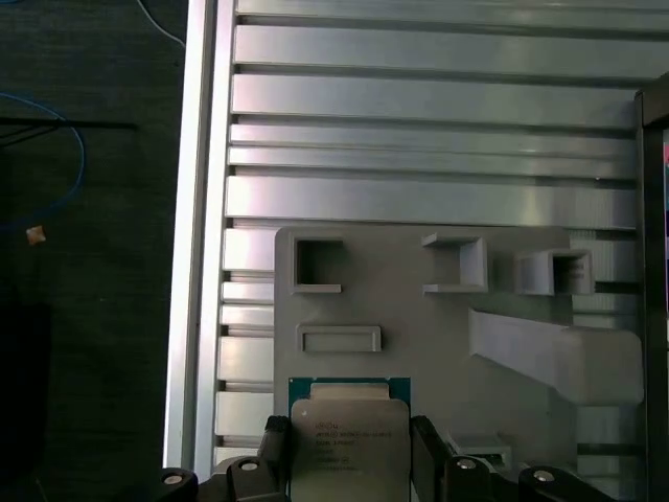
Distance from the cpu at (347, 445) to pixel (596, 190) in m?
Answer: 0.284m
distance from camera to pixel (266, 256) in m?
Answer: 0.306m
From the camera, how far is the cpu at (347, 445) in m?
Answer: 0.140m
